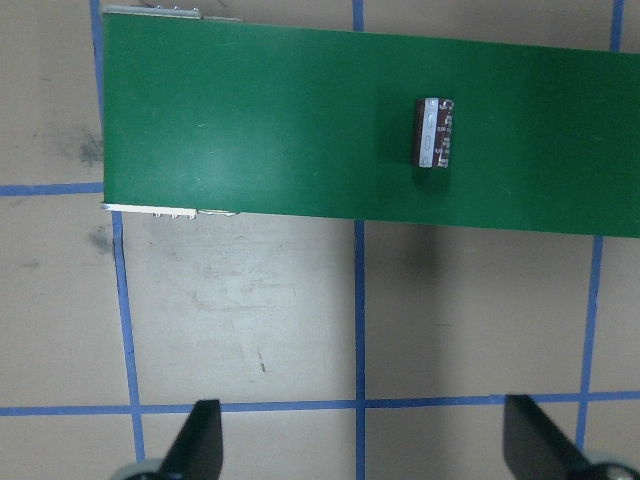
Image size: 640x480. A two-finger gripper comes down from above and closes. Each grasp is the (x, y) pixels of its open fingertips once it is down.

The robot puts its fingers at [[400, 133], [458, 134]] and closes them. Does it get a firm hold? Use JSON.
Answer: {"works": true}

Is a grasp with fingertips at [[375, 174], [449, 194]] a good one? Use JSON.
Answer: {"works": false, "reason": "misses"}

